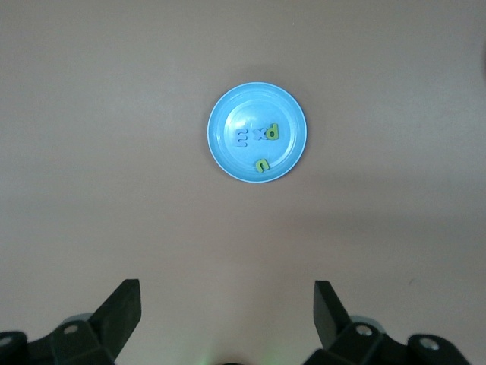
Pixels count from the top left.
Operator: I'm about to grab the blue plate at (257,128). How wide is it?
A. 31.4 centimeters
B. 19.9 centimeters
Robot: B
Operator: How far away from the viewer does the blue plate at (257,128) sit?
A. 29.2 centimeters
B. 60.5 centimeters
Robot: B
